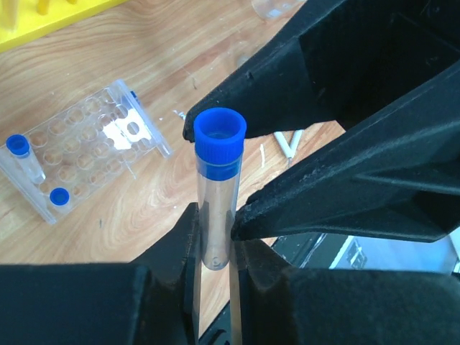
the blue cap @ (59, 194) ahead of fingertips along the tool axis - 0.050 m
the blue cap @ (59, 194) lateral offset from the gripper axis - left: 0.116 m
Euclidean distance to the tube @ (220, 125) from fingertips - 0.074 m
